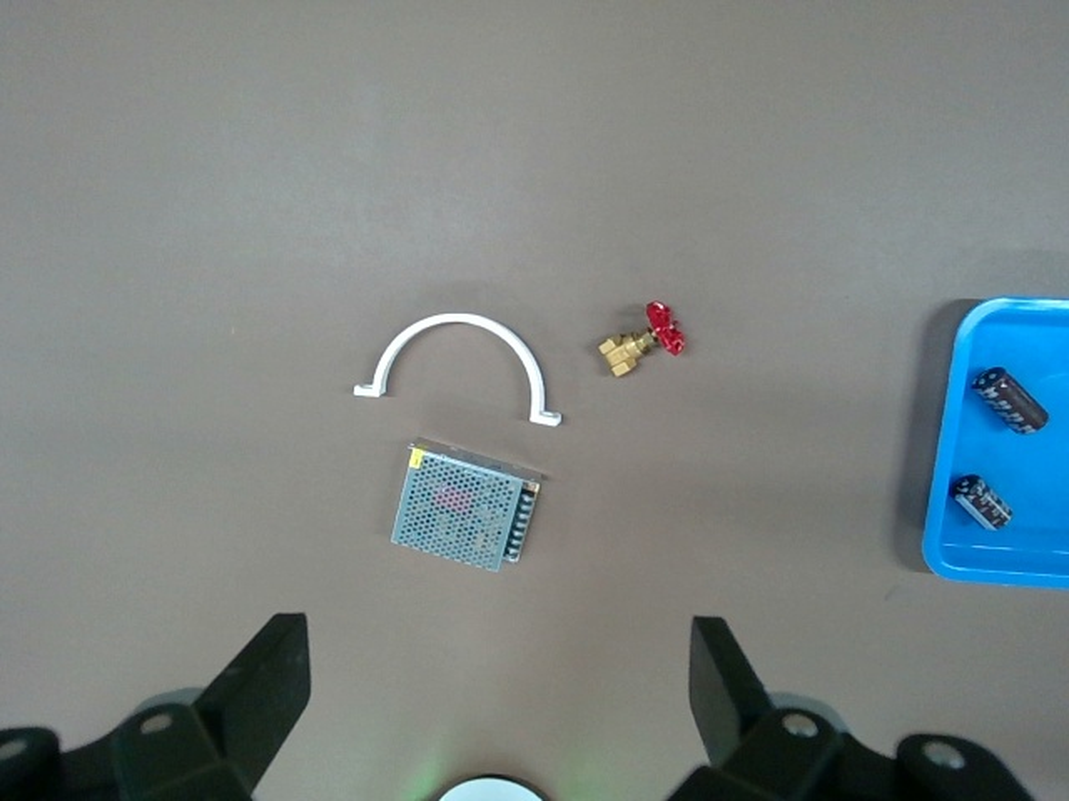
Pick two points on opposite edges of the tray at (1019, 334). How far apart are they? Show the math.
Actual size ~ 26.2 cm
Edge pixels: (996, 299), (996, 583)
Size in the image = 583 - 299 = 284 px
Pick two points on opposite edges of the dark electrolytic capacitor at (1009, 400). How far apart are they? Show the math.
Actual size ~ 6.9 cm
Edge pixels: (981, 372), (1038, 429)
Size in the image = sqrt((1038 - 981)**2 + (429 - 372)**2) = 81 px
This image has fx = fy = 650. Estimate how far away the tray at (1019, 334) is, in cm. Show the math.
Distance = focal length * actual size / size in the image = 650 * 26.2 / 284 = 60.0 cm
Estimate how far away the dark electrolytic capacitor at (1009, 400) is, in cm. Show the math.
Distance = focal length * actual size / size in the image = 650 * 6.9 / 81 = 55.4 cm
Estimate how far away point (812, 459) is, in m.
0.622
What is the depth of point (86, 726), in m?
0.737
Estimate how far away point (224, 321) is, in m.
0.641
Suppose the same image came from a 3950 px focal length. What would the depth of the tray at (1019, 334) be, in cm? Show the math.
Distance = focal length * actual size / size in the image = 3950 * 26.2 / 284 = 364.4 cm
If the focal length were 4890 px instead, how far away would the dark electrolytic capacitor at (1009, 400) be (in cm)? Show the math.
Distance = focal length * actual size / size in the image = 4890 * 6.9 / 81 = 416.6 cm
